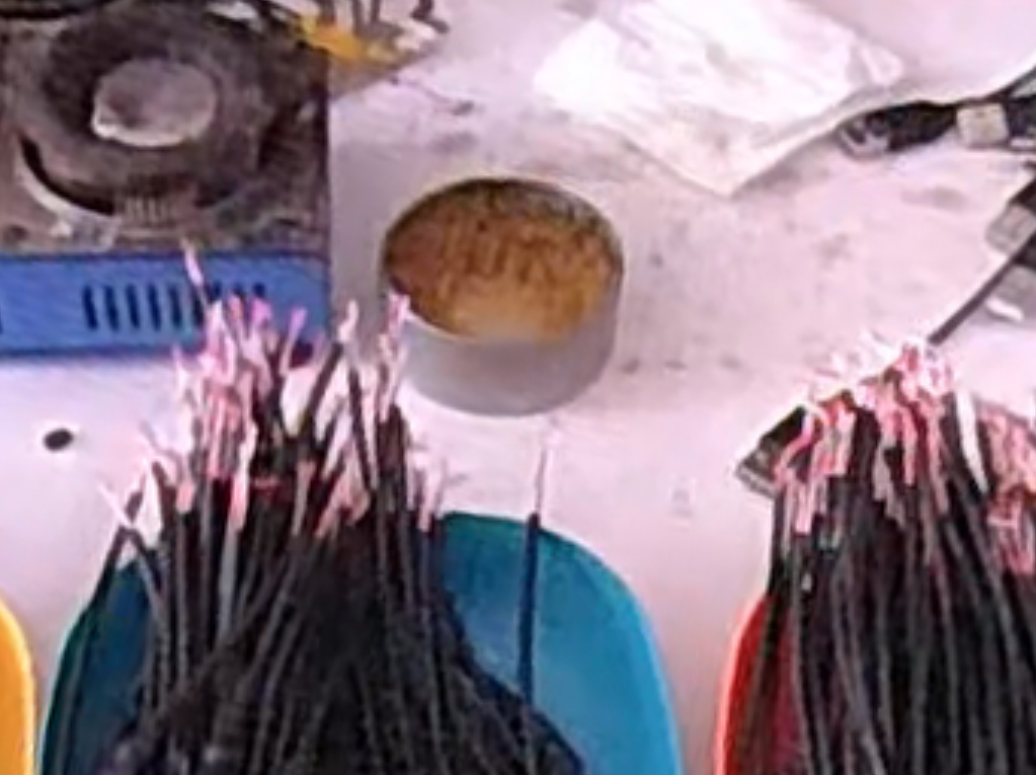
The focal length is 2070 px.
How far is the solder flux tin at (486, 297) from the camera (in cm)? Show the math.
Opposite edges: (378, 277), (624, 277)
Actual size ≈ 6.7 cm
Size in the image = 624 - 378 = 246 px
Distance from the camera = focal length × actual size / size in the image = 2070 × 6.7 / 246 = 56.4 cm
